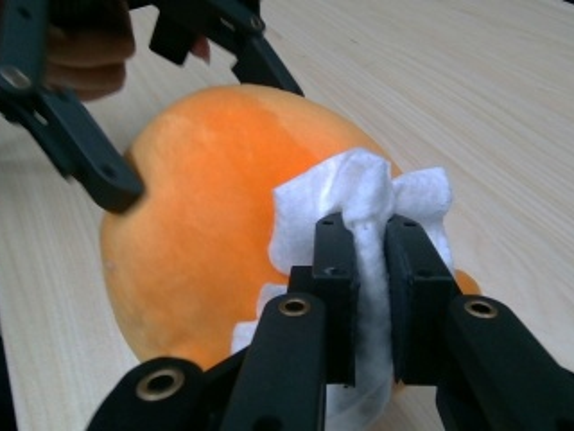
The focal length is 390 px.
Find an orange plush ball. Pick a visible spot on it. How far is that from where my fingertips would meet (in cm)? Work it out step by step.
Where the fingertips would meet: pixel (356, 238), depth ≈ 11.2 cm
Orange plush ball: pixel (243, 135), depth ≈ 11.6 cm
Forward = object depth - fingertip depth = 11.6 - 11.2 = 0.4 cm
Right of the fingertips ≈ -3.3 cm
Down from the fingertips ≈ -3.0 cm
Total distance = √(forward² + right² + down²) = √(0.4² + (-3.3)² + (-3.0)²) = 4.5 cm
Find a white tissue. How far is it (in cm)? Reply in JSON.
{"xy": [347, 184], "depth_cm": 10.2}
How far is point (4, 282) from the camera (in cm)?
22.4
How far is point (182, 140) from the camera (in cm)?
12.0
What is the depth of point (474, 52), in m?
0.381
